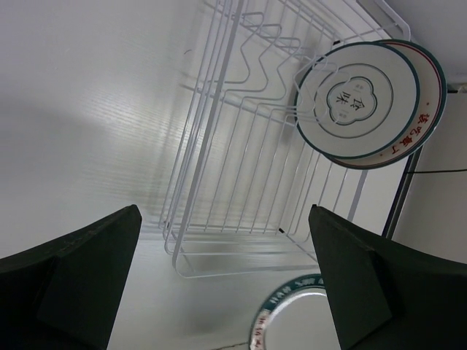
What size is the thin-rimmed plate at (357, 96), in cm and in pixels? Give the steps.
Physical size ≈ 18.4 cm
Edges: (295, 100), (418, 100)
Size in the image = 418 - 295 = 123 px
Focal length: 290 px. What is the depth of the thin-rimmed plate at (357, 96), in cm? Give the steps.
Depth = focal length × physical size / size in the image = 290 × 18.4 / 123 = 43.4 cm
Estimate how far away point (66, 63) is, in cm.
29.6
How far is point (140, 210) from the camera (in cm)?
38.3
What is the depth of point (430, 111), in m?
0.374
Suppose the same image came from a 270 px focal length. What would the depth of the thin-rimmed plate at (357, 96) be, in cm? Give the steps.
Depth = focal length × physical size / size in the image = 270 × 18.4 / 123 = 40.4 cm
